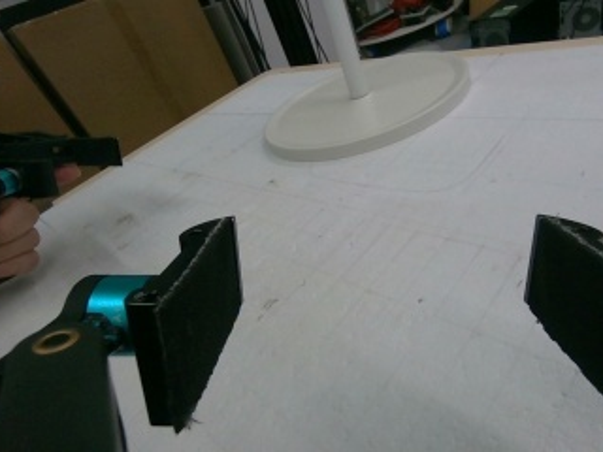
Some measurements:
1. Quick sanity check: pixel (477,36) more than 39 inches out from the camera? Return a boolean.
True
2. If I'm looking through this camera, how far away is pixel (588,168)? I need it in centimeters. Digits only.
21.1
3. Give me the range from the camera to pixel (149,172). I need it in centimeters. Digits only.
49.5
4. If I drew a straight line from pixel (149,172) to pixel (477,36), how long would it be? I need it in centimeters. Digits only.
148.6
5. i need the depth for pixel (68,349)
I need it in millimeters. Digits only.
63
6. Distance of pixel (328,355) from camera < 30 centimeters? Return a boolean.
True
